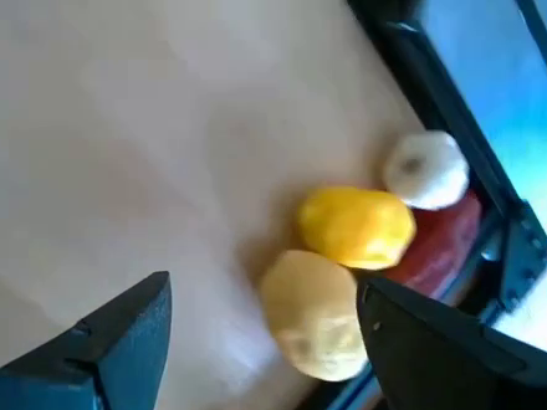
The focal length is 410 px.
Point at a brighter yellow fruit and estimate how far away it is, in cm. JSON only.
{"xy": [356, 221], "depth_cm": 21.5}
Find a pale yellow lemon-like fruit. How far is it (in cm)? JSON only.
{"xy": [308, 286], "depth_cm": 20.8}
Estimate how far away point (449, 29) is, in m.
0.252
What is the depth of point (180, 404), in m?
0.237
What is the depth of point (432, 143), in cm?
23.8
